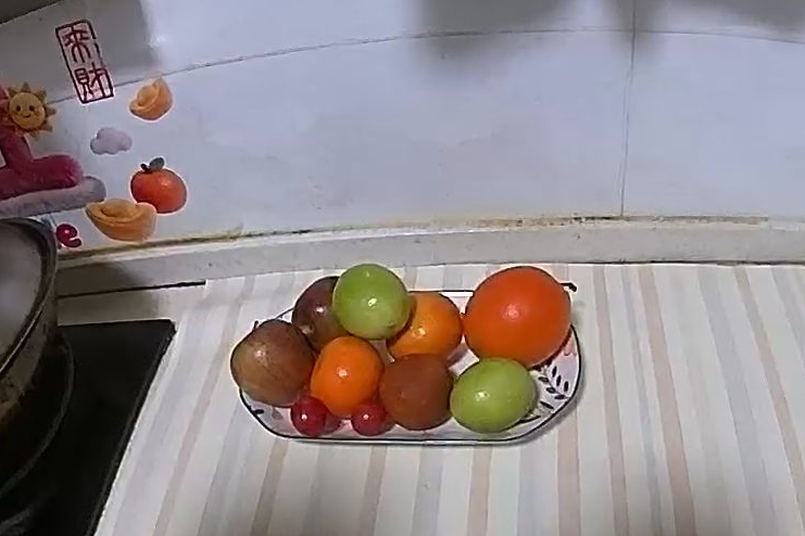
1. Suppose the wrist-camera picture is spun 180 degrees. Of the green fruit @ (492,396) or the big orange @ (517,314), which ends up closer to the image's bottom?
the big orange
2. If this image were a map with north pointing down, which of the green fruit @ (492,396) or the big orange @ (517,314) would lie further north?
the green fruit
